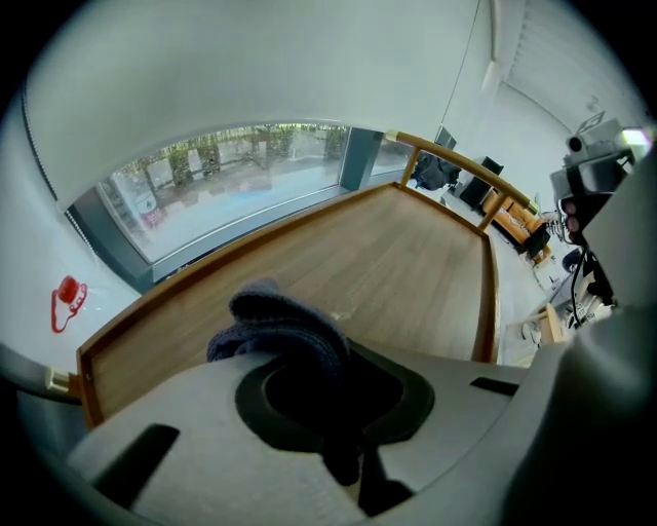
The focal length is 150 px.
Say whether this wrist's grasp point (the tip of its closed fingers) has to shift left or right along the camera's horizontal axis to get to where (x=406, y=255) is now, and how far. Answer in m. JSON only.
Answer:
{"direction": "right", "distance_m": 0.103}

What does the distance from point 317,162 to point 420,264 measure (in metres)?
0.649

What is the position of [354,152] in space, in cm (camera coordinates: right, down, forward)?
(11.9, -49.4, 62.0)

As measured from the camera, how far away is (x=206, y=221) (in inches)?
18.14

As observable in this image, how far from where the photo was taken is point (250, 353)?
7.1 centimetres

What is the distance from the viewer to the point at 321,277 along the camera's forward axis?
166mm

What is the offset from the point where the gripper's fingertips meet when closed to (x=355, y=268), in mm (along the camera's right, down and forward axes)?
(24, -44, 71)

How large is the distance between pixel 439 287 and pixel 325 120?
433 millimetres

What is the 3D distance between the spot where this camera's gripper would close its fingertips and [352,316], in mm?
36

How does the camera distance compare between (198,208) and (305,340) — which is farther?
(198,208)

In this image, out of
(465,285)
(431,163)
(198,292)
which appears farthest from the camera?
(431,163)

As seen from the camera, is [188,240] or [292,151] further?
[292,151]

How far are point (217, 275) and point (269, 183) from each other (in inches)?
21.39

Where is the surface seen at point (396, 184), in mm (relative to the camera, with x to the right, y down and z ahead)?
(183, -205, 373)

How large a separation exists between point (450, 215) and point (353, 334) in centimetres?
37.8

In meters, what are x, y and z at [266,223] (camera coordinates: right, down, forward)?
(-0.220, -0.132, 0.521)

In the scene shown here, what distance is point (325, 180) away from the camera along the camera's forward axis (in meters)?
0.735

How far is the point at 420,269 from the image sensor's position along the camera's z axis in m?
0.194

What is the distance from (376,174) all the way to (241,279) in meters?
1.180

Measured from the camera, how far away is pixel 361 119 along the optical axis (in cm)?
36.9

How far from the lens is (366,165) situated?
0.630 m

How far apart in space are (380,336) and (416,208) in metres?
0.306

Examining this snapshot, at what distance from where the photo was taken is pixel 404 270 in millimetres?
189

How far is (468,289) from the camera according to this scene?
0.586 feet

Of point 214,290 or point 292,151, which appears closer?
point 214,290

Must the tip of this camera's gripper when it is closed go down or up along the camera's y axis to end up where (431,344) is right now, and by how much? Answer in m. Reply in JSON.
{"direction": "down", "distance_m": 0.031}

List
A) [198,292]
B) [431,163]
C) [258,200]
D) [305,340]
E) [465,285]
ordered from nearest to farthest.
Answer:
[305,340]
[198,292]
[465,285]
[258,200]
[431,163]
